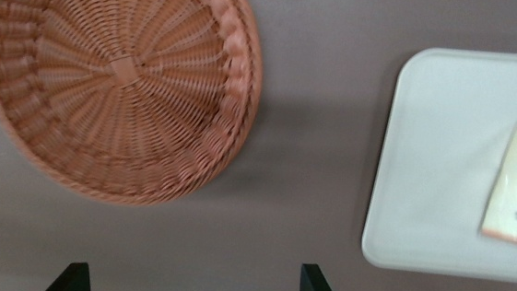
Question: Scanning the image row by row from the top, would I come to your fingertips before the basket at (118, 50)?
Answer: No.

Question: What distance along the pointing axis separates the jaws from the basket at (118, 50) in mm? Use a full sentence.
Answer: The approach-axis offset between the TCP and the basket is 253 mm.

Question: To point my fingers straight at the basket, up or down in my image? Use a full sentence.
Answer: In the wrist camera image, pointing straight at the basket requires the gripper to move up.

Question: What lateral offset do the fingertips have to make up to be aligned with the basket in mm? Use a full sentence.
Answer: Lining my fingers up with the basket takes a sideways move of 103 mm to the left.

